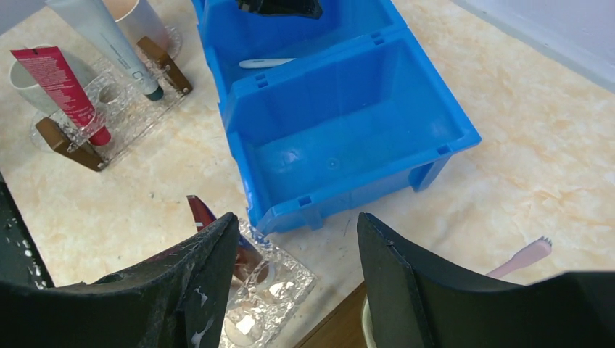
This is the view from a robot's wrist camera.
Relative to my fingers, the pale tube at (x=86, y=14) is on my left.
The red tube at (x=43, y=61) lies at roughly 13.7 inches from the camera.
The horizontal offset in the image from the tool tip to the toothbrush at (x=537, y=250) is 5.8 inches to the right.
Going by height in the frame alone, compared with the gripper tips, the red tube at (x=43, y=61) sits higher.
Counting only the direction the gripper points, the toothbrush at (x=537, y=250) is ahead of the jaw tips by 0.4 inches.
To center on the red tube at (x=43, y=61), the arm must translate left.
